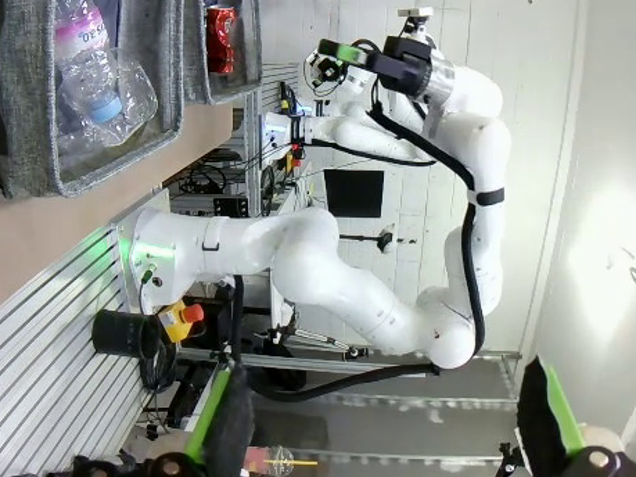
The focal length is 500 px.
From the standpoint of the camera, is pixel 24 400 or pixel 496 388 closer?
pixel 24 400

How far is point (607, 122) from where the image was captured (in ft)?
8.820

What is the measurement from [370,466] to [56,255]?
2.844m

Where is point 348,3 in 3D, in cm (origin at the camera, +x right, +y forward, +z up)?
(18.8, 318.5, 161.1)

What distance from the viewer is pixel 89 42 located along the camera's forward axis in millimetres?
400

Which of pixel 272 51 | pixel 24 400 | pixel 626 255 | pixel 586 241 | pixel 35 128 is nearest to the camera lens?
pixel 35 128

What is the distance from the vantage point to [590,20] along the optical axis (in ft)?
9.404

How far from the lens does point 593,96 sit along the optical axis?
2.874 metres

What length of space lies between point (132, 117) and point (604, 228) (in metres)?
2.890

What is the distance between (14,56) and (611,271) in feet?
9.821

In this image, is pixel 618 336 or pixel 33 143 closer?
pixel 33 143

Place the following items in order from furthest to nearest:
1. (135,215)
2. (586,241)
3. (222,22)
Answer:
(586,241) > (135,215) > (222,22)

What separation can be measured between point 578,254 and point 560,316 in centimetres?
49.1

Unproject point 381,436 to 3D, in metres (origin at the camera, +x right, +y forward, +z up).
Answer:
(0.410, 3.140, -1.311)

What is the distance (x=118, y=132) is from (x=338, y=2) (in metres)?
3.053

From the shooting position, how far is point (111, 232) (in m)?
0.881

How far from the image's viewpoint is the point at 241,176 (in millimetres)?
2163

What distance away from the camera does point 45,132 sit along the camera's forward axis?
34.6cm

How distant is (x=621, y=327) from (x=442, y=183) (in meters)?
1.668

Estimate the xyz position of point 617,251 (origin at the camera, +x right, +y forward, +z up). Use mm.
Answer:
(1702, 2512, -70)

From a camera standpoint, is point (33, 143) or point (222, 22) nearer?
point (33, 143)

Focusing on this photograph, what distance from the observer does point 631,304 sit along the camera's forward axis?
7.597ft

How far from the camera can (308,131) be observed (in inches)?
82.69
